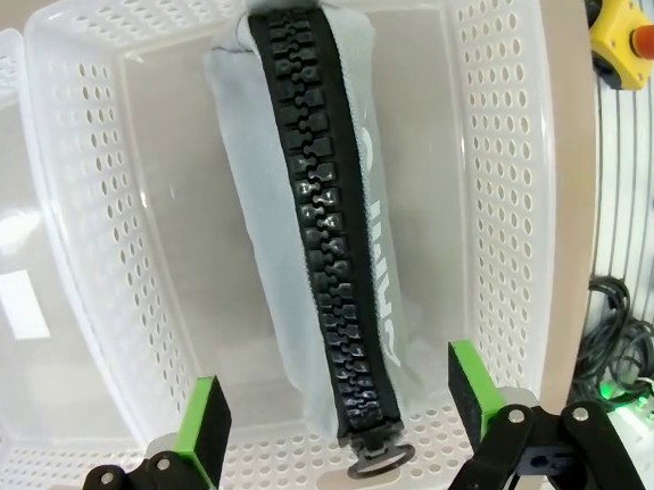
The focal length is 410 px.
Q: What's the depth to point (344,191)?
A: approximately 13.1 cm
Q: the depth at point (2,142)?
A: approximately 19.4 cm
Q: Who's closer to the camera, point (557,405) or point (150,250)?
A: point (150,250)
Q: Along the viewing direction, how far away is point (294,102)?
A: approximately 12.6 cm
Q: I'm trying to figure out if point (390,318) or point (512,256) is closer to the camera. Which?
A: point (390,318)
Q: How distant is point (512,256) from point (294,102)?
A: approximately 13.9 cm
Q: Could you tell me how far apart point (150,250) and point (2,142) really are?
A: approximately 12.4 cm
